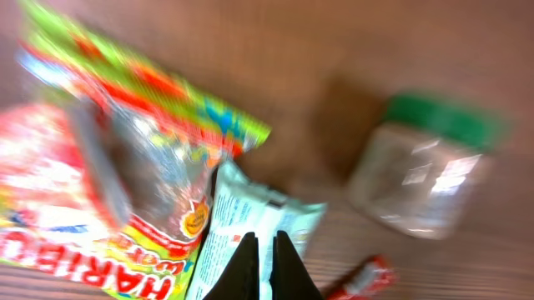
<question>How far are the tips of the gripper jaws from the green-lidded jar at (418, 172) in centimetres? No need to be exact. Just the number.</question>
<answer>11</answer>
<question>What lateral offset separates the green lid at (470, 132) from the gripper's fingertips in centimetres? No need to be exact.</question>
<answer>right: 17</answer>
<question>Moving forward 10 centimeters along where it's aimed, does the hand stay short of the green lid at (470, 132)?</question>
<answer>Yes</answer>
